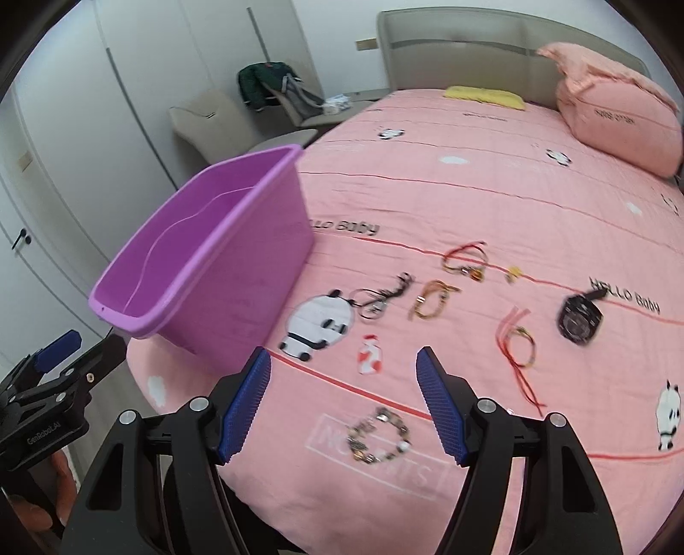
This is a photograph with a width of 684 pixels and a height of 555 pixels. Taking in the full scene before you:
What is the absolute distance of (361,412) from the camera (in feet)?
0.891

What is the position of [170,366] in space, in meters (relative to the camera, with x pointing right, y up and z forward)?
(-0.302, -0.132, 0.375)

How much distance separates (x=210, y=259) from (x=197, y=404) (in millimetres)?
180

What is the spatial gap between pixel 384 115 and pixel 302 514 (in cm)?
128.5

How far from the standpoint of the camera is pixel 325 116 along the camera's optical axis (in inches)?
49.08

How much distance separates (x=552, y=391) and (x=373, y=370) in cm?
22.6

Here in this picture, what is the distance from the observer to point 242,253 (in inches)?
11.00

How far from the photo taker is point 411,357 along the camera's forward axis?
0.980 feet

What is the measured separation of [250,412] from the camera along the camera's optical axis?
3.41 inches

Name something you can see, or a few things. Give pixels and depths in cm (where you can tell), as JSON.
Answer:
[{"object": "red cord bracelet", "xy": [466, 261]}, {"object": "black watch", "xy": [579, 320]}, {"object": "orange bracelet", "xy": [432, 299]}, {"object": "small red-and-white charm", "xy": [370, 354], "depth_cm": 31.4}, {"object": "beaded bracelet", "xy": [378, 436]}]

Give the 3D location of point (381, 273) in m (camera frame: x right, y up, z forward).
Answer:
(0.058, 0.027, 0.396)

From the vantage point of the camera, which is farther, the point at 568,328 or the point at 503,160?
the point at 503,160

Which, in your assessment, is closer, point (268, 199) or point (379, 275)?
point (268, 199)

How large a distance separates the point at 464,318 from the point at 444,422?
26.4cm

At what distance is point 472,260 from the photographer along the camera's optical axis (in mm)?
369

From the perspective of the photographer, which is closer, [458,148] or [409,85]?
[458,148]

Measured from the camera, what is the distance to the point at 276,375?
32.4cm

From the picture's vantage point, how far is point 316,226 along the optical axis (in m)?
0.513
